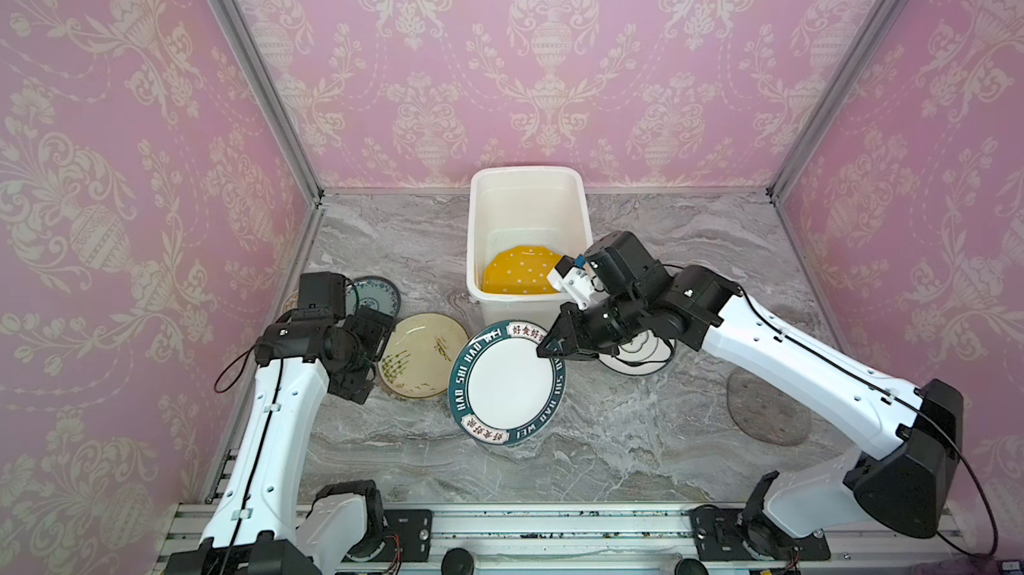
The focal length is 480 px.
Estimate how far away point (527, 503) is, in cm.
79.3
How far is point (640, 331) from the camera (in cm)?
60.7
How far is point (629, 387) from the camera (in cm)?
91.2
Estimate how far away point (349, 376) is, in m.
0.706
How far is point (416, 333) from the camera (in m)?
0.974
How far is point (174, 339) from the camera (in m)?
0.782
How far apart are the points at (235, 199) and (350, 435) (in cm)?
50.5
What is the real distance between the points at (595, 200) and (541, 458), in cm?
63.5
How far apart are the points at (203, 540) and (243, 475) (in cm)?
5.2
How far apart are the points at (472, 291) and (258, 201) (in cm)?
54.7
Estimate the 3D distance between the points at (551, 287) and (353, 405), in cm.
46.7
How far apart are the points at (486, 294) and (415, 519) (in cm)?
37.0
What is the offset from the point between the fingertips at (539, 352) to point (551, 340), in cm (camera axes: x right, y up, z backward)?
1.5, 2.0, 1.5
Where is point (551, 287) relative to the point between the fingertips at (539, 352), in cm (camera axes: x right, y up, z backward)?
1.7, 9.5, 0.6
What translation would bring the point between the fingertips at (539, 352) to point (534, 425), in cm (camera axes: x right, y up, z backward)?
-1.0, -8.2, 6.5
